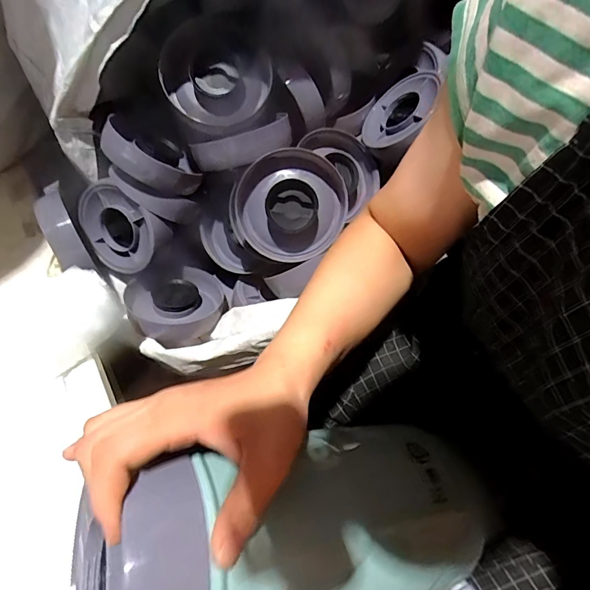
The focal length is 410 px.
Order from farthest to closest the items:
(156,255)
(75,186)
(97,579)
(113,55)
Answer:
(75,186) → (156,255) → (113,55) → (97,579)

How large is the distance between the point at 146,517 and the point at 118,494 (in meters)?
0.04

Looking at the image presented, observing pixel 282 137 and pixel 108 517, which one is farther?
pixel 282 137

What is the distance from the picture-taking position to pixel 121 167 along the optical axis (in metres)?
0.59

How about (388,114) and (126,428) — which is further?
(388,114)

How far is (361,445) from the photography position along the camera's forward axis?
370 millimetres

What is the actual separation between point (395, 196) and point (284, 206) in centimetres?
27.1

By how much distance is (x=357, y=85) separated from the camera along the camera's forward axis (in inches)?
31.39

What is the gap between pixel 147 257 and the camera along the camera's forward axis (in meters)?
0.66

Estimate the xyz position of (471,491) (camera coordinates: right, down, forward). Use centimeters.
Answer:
(16.4, 18.2, 37.7)

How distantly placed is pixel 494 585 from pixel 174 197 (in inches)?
24.49

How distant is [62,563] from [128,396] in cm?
21.4

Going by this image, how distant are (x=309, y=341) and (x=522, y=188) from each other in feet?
0.55

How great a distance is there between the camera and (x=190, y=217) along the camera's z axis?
677mm

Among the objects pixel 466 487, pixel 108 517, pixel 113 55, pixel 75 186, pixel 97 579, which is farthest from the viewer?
pixel 75 186

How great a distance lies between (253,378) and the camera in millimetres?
268

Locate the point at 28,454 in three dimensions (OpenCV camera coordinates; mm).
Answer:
(-329, 197, 503)

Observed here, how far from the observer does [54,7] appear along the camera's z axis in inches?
22.99

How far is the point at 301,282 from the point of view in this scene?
0.61 m

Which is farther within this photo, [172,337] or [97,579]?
[172,337]

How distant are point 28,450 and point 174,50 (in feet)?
1.87

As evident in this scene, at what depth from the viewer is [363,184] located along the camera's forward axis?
2.410ft

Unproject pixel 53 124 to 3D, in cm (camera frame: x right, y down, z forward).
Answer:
(-36.7, -26.0, 61.9)
